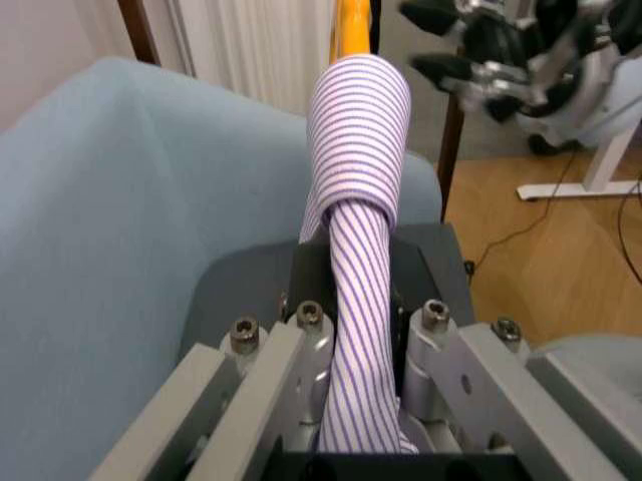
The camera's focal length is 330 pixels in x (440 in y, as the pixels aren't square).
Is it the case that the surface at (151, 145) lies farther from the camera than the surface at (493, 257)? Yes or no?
no

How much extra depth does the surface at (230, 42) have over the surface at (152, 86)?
approx. 38.8 cm

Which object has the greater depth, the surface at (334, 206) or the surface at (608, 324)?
the surface at (608, 324)

